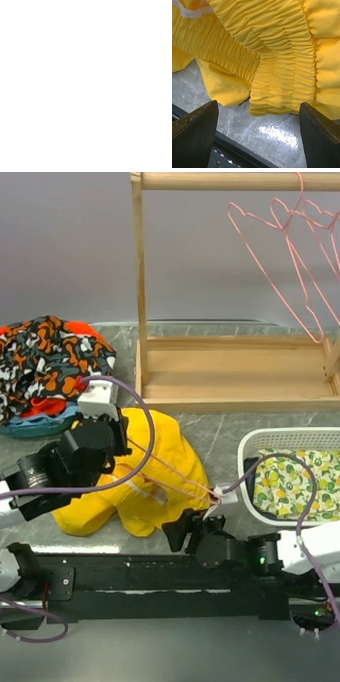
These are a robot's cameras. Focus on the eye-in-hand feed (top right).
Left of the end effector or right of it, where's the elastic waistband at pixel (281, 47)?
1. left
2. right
2.
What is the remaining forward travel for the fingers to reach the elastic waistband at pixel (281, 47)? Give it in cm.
2.2 centimetres.
